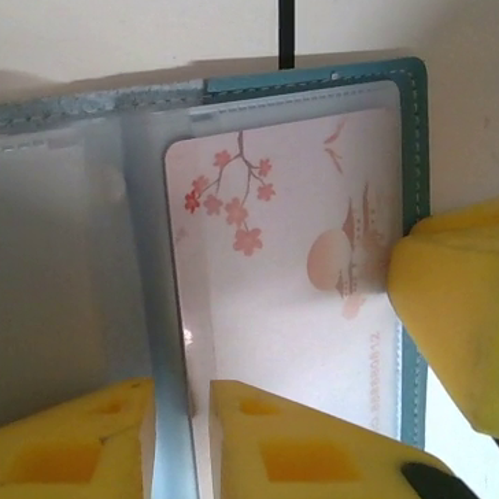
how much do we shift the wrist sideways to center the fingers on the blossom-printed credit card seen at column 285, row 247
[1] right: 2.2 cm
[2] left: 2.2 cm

1

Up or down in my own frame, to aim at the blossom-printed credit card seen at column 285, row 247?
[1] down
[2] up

2

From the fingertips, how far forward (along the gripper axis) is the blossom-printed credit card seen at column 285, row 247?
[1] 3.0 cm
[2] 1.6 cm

1

